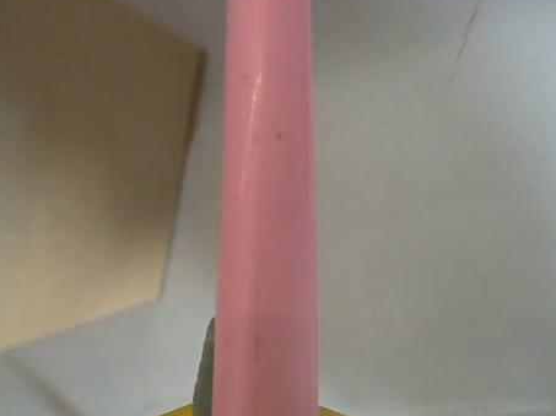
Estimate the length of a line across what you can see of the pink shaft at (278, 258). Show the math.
True size ≈ 1.3 cm
Edges: (220, 258), (316, 258)
Size in pixels = 316 - 220 = 96 px
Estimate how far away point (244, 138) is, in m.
0.066
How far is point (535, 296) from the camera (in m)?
0.200
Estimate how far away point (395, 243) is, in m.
0.218
